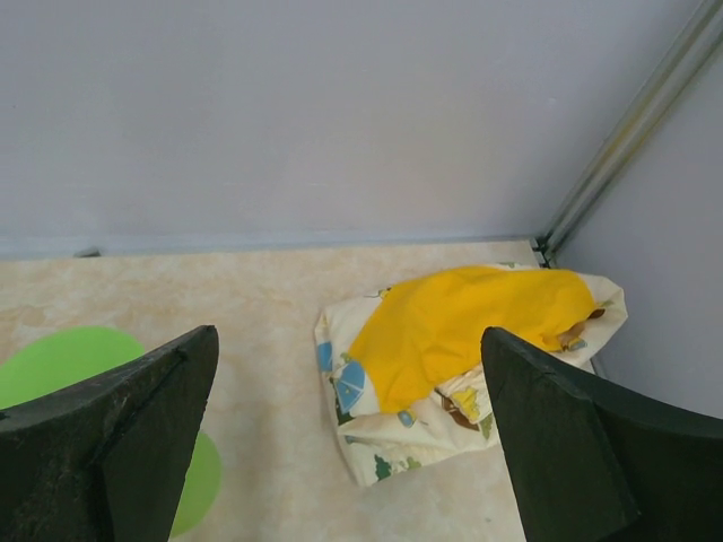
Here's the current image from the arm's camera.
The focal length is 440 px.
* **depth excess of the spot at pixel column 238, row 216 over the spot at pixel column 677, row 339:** 9.4 cm
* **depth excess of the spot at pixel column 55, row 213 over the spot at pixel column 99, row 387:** 43.3 cm
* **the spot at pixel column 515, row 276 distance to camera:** 52.6 cm
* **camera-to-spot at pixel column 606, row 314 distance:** 50.8 cm
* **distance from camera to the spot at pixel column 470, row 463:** 46.0 cm
